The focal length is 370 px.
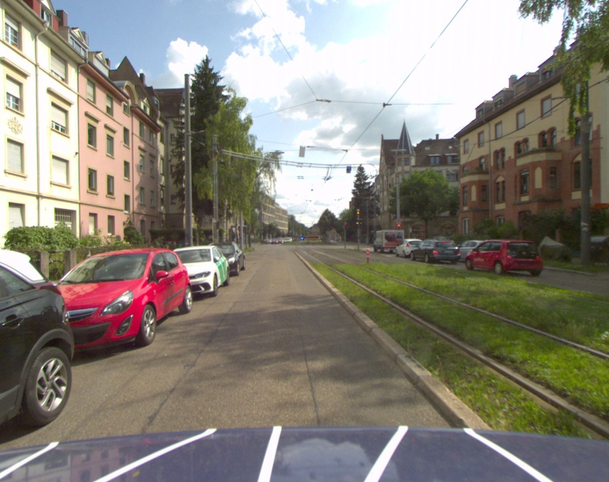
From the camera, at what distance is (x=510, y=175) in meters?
39.5

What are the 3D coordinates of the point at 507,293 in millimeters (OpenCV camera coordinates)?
(5594, 1451, 10858)

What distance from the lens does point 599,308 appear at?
8.76m

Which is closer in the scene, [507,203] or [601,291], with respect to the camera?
[601,291]

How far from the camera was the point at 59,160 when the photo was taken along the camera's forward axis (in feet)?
72.6

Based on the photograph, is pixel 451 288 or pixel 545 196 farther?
pixel 545 196

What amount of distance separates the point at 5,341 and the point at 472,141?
51252 mm

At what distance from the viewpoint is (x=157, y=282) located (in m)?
6.07

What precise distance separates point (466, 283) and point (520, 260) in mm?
3677

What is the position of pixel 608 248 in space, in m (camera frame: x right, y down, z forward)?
(13.67, 0.34, 18.00)

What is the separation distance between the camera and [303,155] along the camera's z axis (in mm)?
17646

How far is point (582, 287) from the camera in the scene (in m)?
13.3

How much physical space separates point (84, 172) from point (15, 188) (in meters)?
7.16

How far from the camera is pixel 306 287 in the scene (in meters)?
12.7

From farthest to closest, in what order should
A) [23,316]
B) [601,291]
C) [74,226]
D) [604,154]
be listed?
[604,154]
[74,226]
[601,291]
[23,316]

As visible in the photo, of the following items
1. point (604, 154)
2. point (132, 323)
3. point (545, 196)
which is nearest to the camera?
point (132, 323)

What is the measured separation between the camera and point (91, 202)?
25722mm

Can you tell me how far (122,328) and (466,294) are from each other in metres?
8.63

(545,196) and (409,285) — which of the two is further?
(545,196)

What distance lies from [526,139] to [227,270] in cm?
3557

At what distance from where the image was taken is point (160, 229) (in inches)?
1587

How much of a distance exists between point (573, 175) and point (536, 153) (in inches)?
125

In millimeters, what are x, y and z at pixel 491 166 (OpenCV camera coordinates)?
(20402, -8202, 42884)
